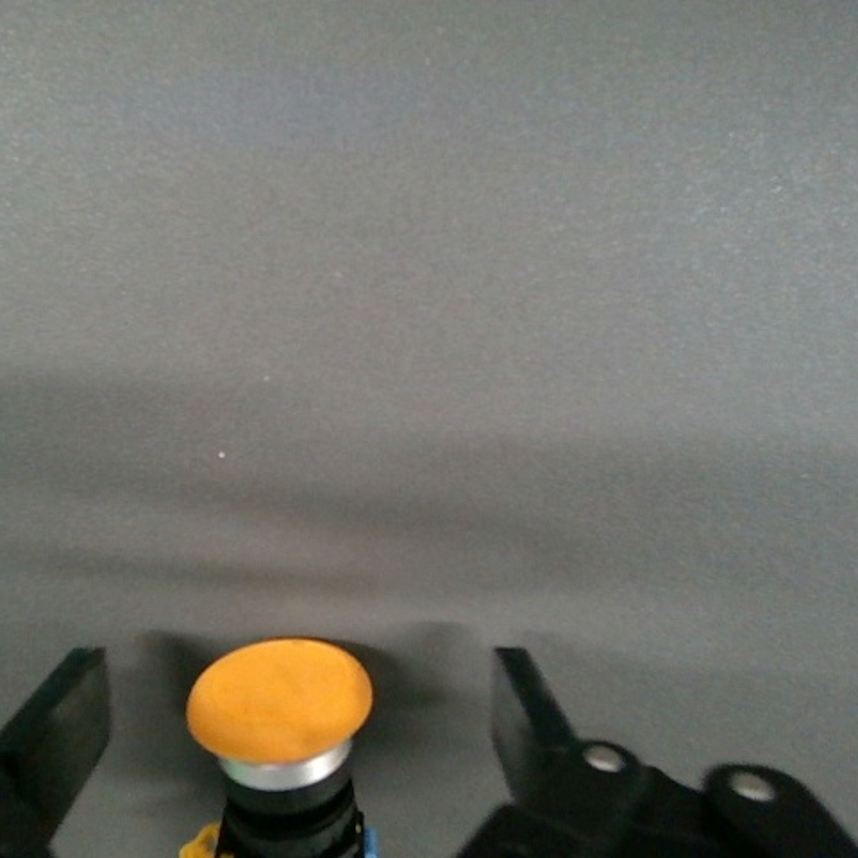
Prompt: will need to grip the yellow-capped button at (281, 701), how wide is it
Report lengths in millimetres.
Response: Approximately 40 mm.

Prompt: What's the depth to the yellow-capped button at (281, 701) (millimetres)?
Response: Approximately 147 mm.

